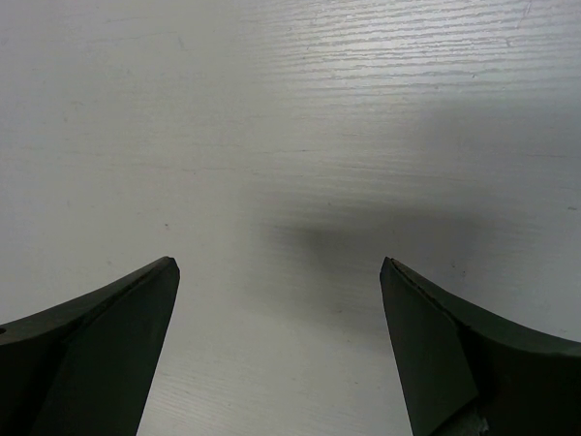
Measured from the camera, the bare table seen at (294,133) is 0.21 m away.
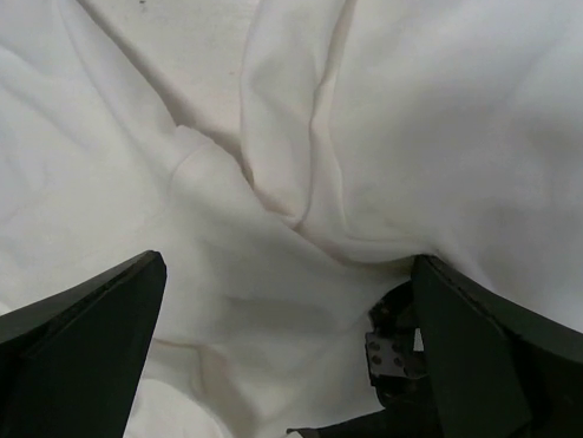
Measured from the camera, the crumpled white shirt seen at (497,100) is 0.15 m away.
